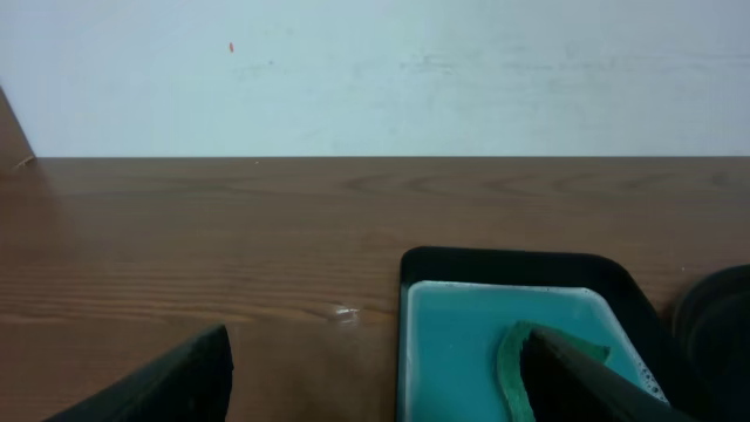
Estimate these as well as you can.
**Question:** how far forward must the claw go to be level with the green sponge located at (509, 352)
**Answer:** 0.13 meters

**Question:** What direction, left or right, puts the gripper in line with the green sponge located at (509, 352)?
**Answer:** Right

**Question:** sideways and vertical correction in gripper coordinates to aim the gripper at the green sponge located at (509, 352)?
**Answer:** Right by 0.09 meters, down by 0.14 meters

